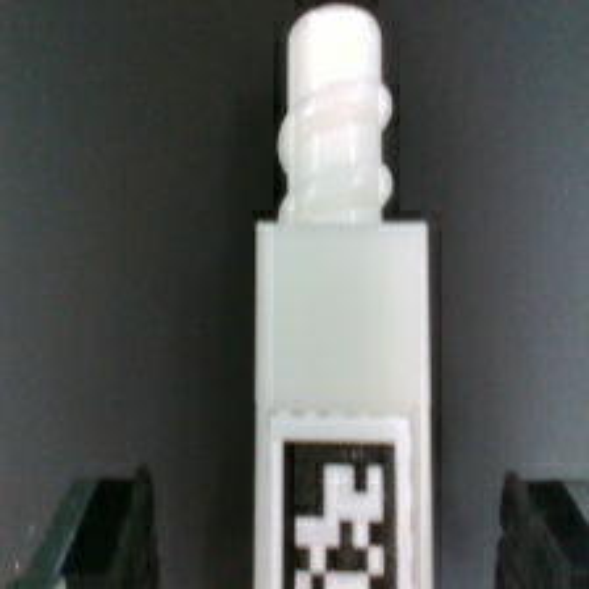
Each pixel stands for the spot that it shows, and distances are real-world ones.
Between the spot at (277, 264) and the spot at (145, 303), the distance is 5 cm.
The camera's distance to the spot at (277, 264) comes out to 8 cm.
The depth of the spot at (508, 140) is 11 cm.
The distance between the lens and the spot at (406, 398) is 7 cm.
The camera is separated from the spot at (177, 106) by 11 cm.
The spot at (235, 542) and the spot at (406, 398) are 5 cm apart.
